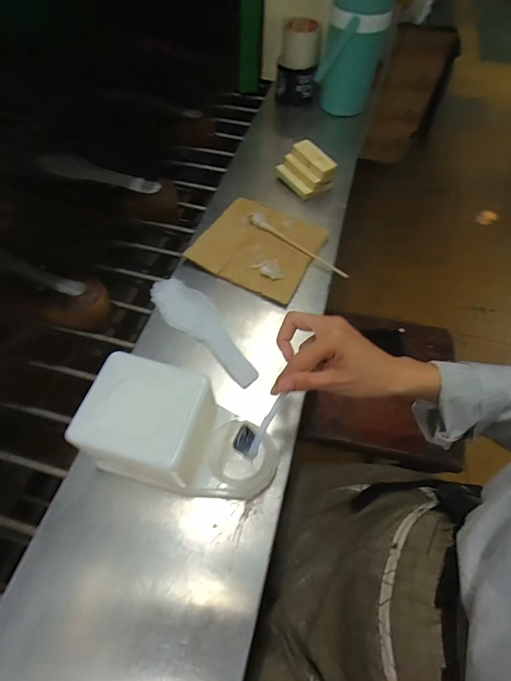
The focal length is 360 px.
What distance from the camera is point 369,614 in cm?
36.4

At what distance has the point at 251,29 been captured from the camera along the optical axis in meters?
0.778

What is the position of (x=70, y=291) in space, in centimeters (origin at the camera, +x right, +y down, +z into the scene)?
(-26.6, -7.0, 51.8)

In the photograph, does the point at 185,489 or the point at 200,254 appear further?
the point at 200,254

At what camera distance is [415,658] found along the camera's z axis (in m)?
0.314

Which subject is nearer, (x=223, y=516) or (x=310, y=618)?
(x=223, y=516)

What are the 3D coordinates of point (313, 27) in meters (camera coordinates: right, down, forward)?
(0.118, -0.632, 0.727)

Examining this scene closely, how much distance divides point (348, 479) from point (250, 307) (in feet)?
0.937

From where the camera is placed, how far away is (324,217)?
2.051 feet

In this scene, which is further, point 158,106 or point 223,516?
point 158,106

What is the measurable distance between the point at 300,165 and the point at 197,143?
30.4 cm

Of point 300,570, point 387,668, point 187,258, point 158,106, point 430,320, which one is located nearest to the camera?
point 387,668

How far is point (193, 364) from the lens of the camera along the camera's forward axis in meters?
0.480

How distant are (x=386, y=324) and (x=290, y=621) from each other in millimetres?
577

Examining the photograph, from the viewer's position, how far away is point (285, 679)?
428 millimetres

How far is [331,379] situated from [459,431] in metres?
0.149

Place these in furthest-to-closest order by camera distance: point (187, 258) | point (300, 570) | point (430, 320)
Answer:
point (430, 320) > point (187, 258) > point (300, 570)

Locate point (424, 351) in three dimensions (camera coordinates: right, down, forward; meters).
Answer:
(0.362, 0.023, 0.771)

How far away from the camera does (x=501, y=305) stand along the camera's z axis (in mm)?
1625

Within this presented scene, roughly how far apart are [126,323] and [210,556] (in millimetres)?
619

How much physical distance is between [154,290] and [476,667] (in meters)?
0.510

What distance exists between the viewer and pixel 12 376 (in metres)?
0.631

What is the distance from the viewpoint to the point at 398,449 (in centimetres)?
64.9
